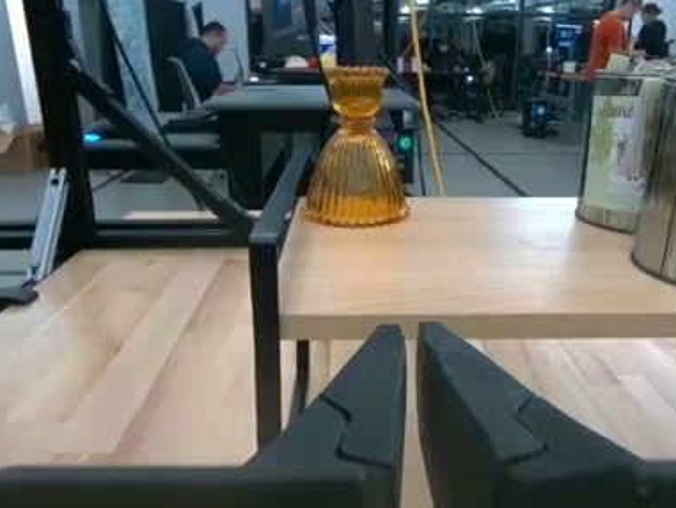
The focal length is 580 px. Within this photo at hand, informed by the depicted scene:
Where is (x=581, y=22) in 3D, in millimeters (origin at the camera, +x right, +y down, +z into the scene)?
(1659, -1579, 3829)

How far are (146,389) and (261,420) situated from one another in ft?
0.761

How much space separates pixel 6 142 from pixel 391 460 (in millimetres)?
4591

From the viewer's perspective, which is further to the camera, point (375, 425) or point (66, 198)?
point (66, 198)

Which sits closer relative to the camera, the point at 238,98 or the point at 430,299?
the point at 430,299

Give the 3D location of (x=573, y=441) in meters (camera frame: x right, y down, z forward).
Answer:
(0.026, 0.021, 0.063)

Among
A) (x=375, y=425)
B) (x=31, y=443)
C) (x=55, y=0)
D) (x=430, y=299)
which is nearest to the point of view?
(x=375, y=425)

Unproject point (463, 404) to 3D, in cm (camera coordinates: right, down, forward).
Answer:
(1.6, 1.9, 7.3)

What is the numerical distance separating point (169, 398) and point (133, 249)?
37.9 centimetres

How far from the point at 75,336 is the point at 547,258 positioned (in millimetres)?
435

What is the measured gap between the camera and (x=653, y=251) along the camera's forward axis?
27.3 cm

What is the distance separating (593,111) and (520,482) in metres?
0.336

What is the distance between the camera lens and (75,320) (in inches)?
22.60

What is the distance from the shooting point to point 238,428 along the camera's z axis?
40.1cm

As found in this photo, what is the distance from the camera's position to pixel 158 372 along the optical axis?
47.7 centimetres

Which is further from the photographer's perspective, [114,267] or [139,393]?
[114,267]

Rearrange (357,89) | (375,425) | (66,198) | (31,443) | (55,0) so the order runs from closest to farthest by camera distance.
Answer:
(375,425) → (357,89) → (31,443) → (55,0) → (66,198)

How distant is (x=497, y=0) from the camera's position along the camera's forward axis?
396.4cm

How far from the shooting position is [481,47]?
407.9 centimetres

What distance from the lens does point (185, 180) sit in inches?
29.37

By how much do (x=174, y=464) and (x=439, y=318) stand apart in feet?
0.737

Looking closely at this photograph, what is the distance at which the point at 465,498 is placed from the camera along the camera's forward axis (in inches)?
2.86

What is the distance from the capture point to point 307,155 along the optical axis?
37.8 centimetres
